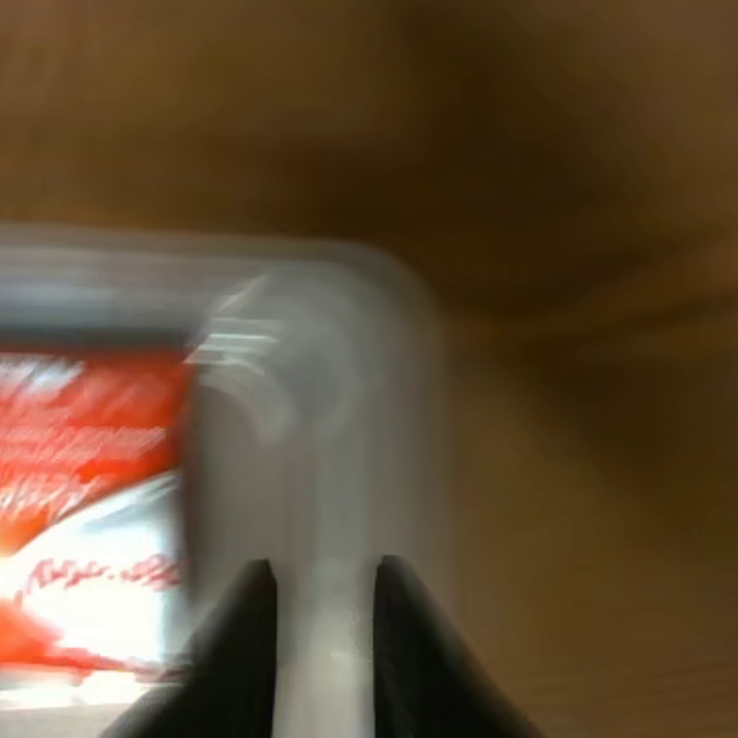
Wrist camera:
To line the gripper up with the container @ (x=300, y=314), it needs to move 0.3 inches left.
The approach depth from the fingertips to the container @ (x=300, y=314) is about 5.2 inches.
